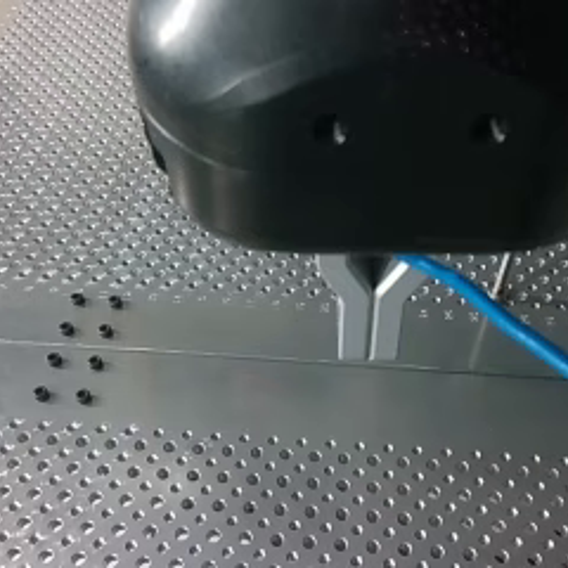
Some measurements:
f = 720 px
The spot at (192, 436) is 0.0 centimetres above the tabletop.
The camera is 43.8 centimetres above the tabletop.
